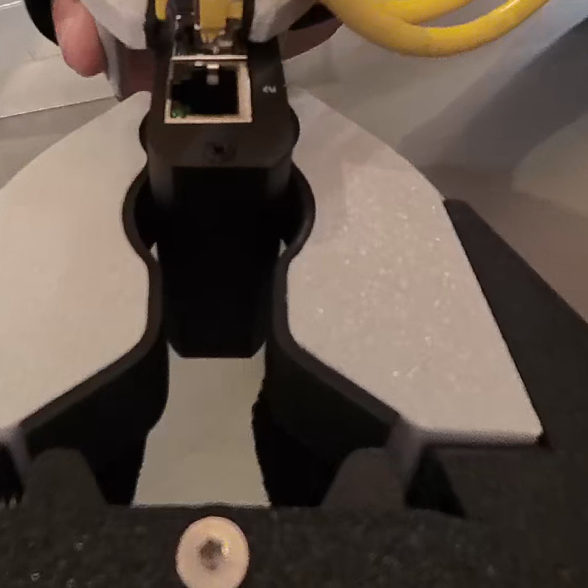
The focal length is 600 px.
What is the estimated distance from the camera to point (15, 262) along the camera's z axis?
0.261ft

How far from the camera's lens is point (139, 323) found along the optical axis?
0.075m

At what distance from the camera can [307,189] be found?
9.6cm

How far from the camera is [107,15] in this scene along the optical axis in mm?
97

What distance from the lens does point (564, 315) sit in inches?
3.25

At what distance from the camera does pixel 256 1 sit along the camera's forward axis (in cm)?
9.4
